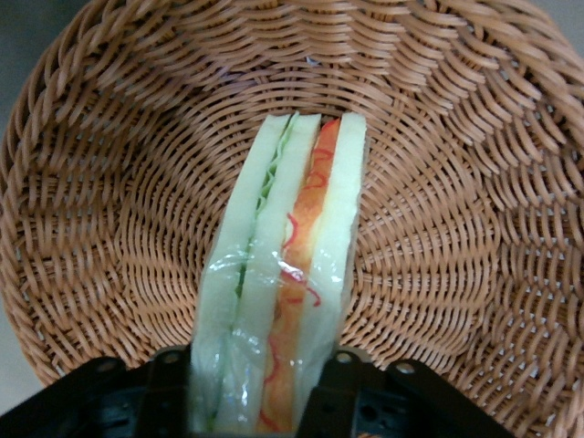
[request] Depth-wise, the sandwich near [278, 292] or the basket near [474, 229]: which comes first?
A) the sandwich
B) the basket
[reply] A
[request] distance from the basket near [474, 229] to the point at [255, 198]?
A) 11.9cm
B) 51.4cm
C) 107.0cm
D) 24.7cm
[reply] A
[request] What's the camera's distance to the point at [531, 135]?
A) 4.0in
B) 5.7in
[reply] B
